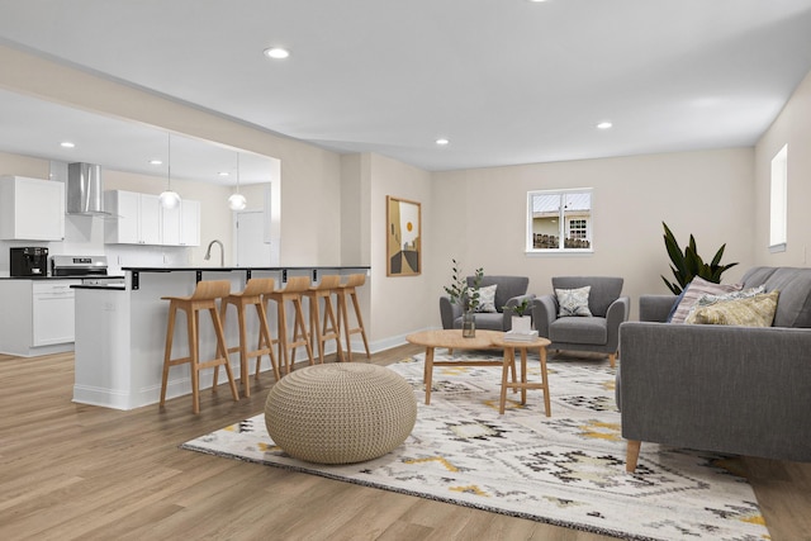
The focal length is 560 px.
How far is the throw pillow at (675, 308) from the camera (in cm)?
439.8
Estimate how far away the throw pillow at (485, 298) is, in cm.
681.6
